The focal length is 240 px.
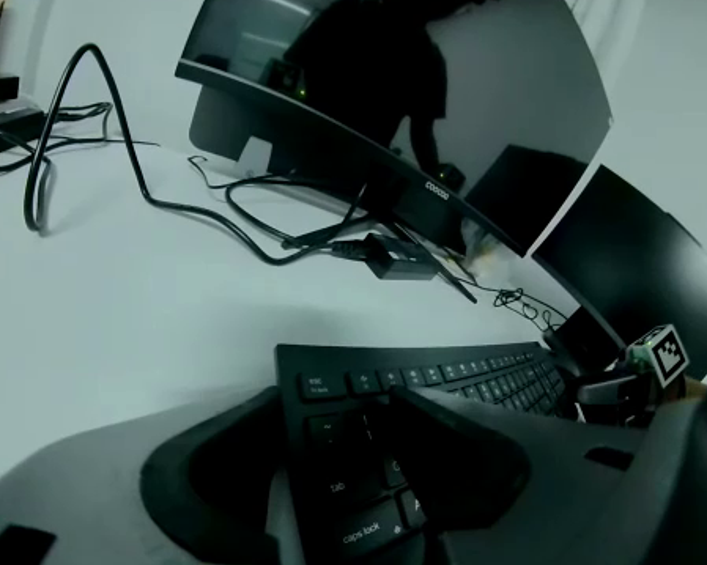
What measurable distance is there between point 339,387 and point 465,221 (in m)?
0.456

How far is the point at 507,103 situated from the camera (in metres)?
0.230

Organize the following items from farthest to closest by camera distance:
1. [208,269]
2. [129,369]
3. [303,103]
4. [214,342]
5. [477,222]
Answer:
[477,222] > [303,103] > [208,269] > [214,342] > [129,369]

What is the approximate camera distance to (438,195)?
0.295 metres

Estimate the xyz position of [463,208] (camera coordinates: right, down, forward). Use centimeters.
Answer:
(16.0, -10.6, 32.2)

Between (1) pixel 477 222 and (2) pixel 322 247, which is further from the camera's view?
(1) pixel 477 222

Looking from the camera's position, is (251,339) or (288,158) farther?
(288,158)

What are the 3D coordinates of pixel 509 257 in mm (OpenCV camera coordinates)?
(330, -52, 459)

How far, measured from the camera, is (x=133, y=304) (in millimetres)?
97

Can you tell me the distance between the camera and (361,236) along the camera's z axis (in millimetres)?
318

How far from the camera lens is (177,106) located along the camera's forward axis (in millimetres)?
215

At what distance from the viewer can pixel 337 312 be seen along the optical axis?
18.6cm

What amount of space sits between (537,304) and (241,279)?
0.882 metres

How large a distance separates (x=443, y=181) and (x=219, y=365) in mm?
309

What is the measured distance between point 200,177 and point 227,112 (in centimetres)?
9.2

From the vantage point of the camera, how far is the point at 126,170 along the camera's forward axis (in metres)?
0.165

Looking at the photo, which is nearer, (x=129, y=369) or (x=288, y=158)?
(x=129, y=369)

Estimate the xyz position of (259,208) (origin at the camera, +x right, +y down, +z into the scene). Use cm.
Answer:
(-10.4, -8.3, 24.3)

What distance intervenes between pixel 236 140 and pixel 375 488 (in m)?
0.360

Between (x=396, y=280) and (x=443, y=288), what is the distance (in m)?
0.112

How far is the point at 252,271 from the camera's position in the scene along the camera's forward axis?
16.8 cm

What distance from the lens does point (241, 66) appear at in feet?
0.475

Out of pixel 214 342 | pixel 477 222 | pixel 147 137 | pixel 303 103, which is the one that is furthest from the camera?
pixel 477 222
